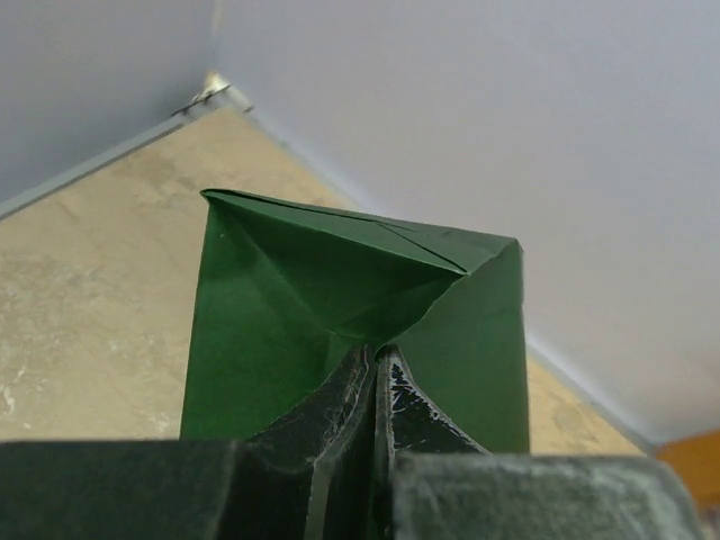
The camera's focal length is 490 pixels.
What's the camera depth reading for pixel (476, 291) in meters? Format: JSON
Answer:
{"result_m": 0.197}
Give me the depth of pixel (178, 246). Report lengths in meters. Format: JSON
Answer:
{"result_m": 0.432}
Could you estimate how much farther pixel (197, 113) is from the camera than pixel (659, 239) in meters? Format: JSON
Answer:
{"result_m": 0.158}
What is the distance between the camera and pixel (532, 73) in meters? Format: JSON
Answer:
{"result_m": 0.364}
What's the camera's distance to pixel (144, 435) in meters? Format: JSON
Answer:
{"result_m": 0.348}
